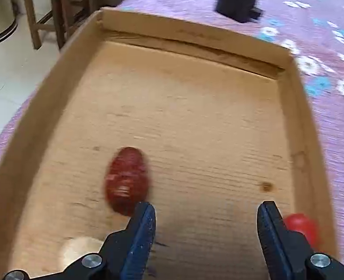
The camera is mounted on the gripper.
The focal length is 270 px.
**Question:** I'd like the distance from the camera to the large dark red date near (127,180).
**Answer:** 157 mm

**Question:** How far away does the shallow cardboard tray near (299,97) sit from the point where this was shot?
**Answer:** 225 mm

**Question:** Compare point (87,90) with point (327,187): which one is closer to the camera?
**Answer:** point (327,187)

**Question:** In this image, is point (19,38) over 1000 mm away from the camera?
**Answer:** yes

**Question:** What's the distance to point (123,181) from the camera position?
**Answer:** 156 mm

**Question:** How far is point (309,11) from me, looking through this camera?
**Answer:** 419 mm

**Question:** depth from camera for point (319,200)
**Answer:** 167 mm

